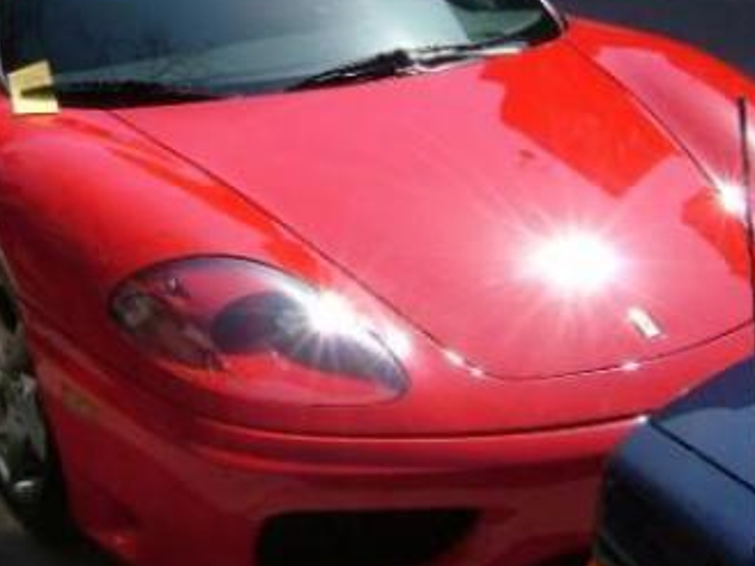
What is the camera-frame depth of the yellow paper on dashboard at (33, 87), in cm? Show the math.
Opposite edges: (33, 62), (33, 115)
Real span across the view ≈ 12.7 cm
Span in pixels = 115 − 62 = 53 px
Focal length ≈ 1640 px
Distance from the camera = focal length × real span ÷ span in pixels = 1640 × 12.7 ÷ 53 = 393.0 cm
